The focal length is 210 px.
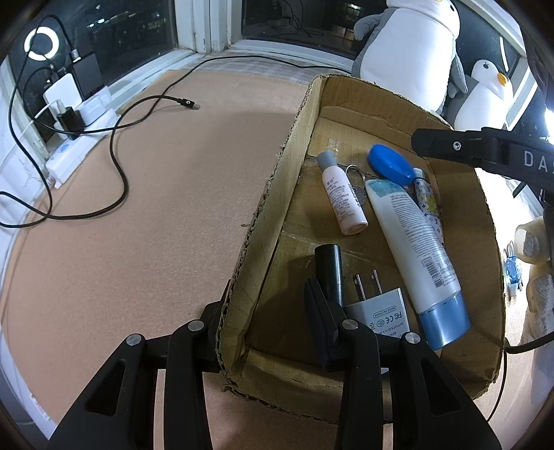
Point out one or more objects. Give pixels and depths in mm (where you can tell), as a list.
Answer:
- black cylinder [329, 267]: 119 mm
- open cardboard box [270, 215]
- small pink bottle [341, 197]: 143 mm
- black cable [113, 157]
- patterned tube [429, 204]: 155 mm
- white charger plug [381, 312]: 100 mm

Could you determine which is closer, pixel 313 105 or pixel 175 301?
pixel 175 301

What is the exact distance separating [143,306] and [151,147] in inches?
6.22

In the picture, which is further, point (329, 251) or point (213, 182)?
point (213, 182)

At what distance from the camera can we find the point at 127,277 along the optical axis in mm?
125

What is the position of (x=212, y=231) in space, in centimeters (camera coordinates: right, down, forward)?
(-4.3, 0.1, 14.8)

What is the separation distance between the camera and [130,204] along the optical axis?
0.500 ft

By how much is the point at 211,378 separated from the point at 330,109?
27.1 cm

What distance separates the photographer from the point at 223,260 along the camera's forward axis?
0.454ft

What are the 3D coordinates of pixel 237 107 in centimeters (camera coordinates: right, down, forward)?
(-4.3, -14.9, 22.5)

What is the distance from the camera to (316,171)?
176 millimetres

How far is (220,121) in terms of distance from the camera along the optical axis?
0.684ft

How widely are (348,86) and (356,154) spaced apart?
0.261 ft

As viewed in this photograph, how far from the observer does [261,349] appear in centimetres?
11.0

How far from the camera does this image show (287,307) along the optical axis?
122 mm

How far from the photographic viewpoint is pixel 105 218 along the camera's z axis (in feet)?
0.472

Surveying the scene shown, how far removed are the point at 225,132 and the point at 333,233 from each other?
14.8cm

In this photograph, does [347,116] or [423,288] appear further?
[347,116]
